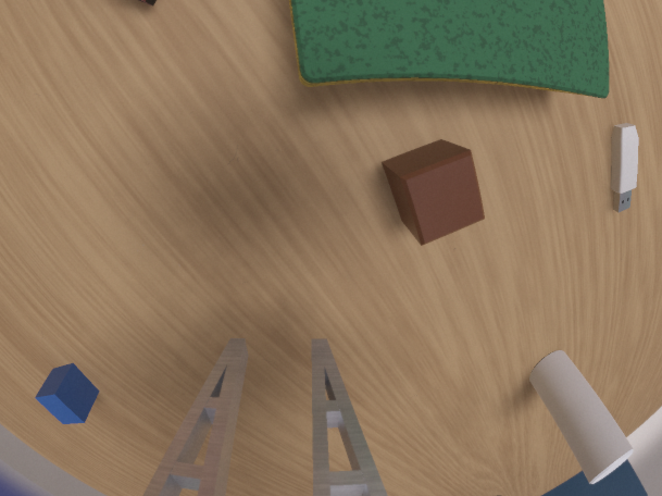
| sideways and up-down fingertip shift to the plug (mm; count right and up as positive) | [159, 60] |
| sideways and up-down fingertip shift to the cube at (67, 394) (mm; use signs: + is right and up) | [-129, -63] |
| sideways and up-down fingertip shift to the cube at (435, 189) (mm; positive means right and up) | [46, 43] |
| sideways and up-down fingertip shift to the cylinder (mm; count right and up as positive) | [162, -69] |
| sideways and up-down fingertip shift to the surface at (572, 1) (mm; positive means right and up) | [88, 111] |
